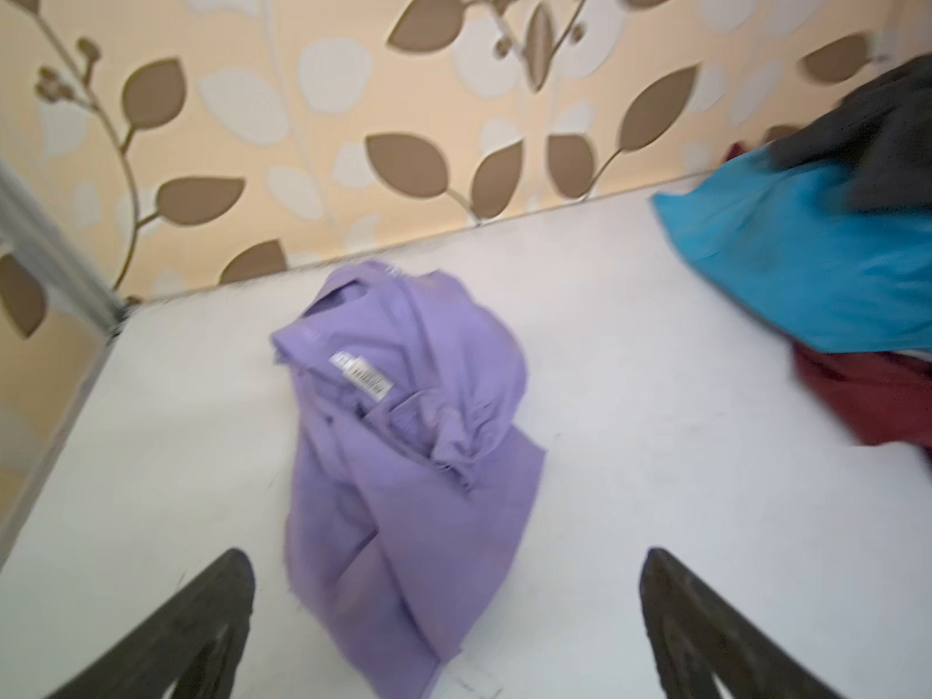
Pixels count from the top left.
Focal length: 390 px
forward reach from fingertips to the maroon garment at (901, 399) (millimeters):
176
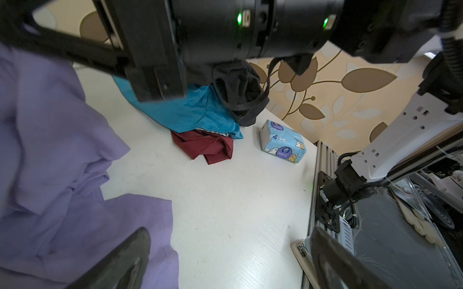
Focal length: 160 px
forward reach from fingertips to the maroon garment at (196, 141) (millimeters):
307
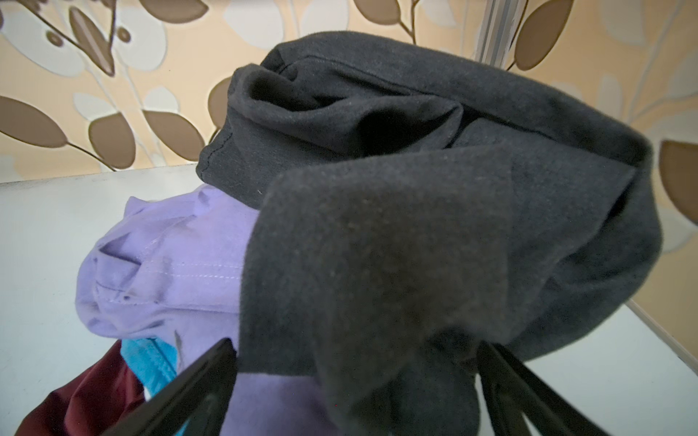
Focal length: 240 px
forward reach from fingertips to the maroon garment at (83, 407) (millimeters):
22
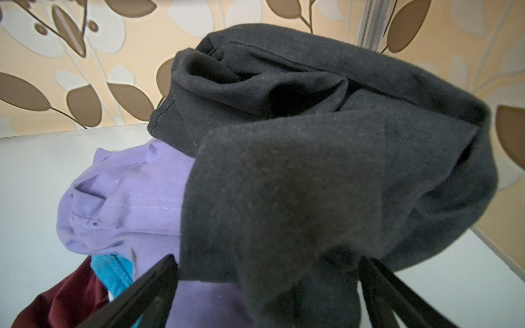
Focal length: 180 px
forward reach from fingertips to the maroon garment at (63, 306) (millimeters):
22
